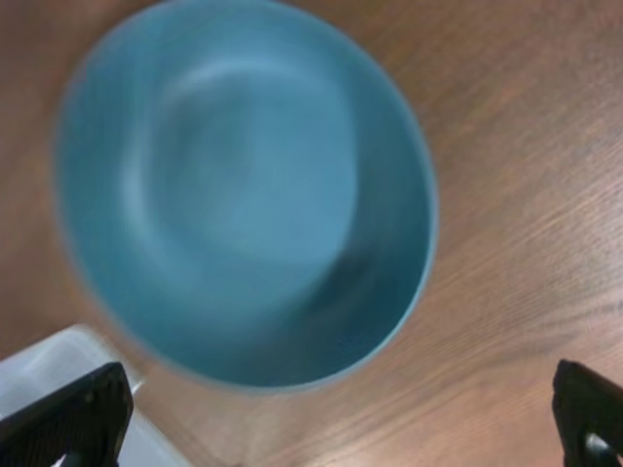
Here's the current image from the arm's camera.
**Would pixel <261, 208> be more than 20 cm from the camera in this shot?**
yes

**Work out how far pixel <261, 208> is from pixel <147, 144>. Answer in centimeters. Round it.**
approx. 8 cm

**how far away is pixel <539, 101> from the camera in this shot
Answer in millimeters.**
approx. 205 mm

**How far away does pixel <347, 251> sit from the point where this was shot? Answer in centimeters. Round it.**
approx. 25 cm

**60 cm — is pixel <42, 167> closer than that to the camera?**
yes

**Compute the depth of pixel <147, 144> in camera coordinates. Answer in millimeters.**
approx. 252 mm

